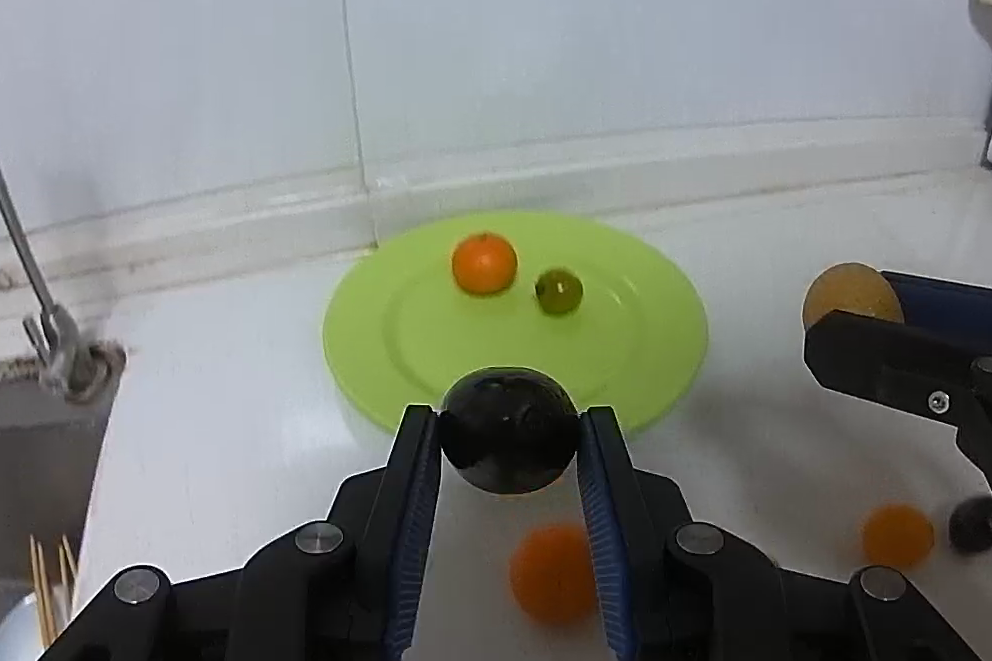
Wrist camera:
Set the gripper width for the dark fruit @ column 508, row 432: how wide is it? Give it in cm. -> 2.7
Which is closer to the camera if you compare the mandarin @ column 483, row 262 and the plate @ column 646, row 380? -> plate
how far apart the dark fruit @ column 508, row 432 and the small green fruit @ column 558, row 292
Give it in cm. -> 25.4
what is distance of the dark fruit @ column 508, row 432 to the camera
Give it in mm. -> 110
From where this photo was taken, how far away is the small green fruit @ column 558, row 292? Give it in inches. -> 14.2
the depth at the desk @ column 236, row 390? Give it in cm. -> 32.4
